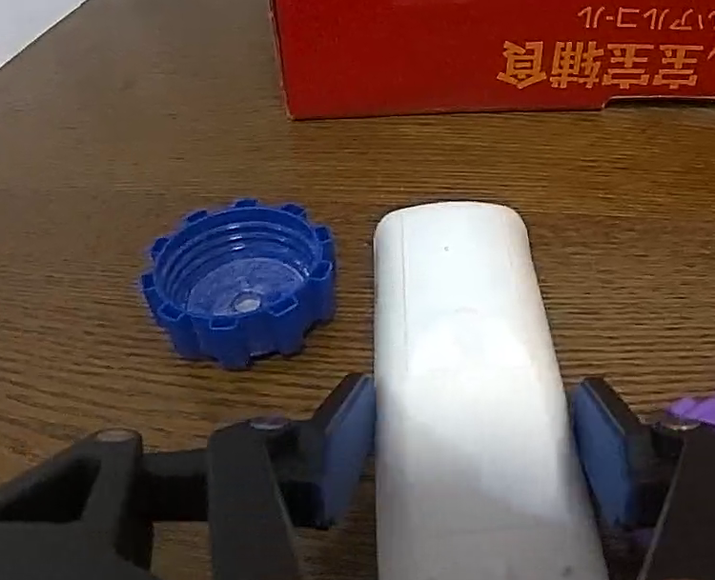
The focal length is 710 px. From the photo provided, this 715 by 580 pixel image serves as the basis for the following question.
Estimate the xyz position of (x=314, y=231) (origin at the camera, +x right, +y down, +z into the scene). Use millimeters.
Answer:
(-12, -16, 196)

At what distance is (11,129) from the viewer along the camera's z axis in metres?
0.315

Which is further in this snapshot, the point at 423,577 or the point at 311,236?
the point at 311,236

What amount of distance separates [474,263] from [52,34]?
0.359m

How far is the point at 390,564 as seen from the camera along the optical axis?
12.2 cm

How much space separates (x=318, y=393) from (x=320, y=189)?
93 mm

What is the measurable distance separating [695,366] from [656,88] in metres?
0.144

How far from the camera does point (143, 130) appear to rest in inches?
11.69

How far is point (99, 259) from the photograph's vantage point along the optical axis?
0.232 m

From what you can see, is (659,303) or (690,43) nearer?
(659,303)

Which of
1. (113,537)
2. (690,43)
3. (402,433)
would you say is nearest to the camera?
(113,537)

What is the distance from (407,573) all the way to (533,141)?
191mm

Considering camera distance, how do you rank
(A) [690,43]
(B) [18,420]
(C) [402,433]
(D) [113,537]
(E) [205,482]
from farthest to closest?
(A) [690,43]
(B) [18,420]
(C) [402,433]
(E) [205,482]
(D) [113,537]

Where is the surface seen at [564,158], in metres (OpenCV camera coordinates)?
(0.077, -0.049, 0.254)

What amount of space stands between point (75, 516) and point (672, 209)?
8.25 inches

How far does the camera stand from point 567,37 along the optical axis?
0.253 metres

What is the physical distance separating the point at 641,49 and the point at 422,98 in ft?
0.298

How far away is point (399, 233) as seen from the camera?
19.5 cm

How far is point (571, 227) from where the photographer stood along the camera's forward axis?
22.4cm

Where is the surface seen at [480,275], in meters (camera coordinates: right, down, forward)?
(0.030, -0.003, 0.171)

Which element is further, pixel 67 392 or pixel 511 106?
pixel 511 106

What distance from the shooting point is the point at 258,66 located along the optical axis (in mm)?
335

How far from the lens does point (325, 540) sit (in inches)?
5.89
